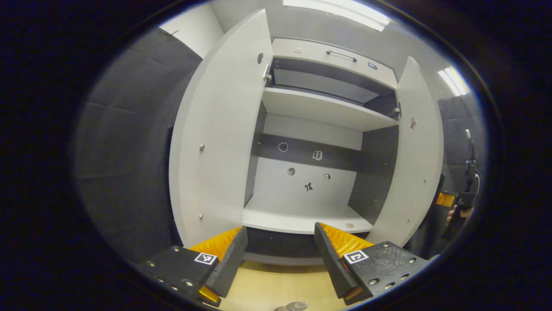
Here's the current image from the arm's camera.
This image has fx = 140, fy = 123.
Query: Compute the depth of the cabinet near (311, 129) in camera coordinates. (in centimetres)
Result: Approximately 62.4 cm
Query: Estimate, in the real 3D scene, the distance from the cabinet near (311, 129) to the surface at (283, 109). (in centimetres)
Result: Approximately 18.1 cm
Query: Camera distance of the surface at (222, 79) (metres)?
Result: Approximately 0.144 m
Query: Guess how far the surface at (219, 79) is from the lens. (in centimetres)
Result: Approximately 13.7 cm
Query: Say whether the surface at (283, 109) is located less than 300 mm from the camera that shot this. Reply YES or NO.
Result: NO
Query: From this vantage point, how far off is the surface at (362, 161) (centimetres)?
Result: Approximately 59.4 cm
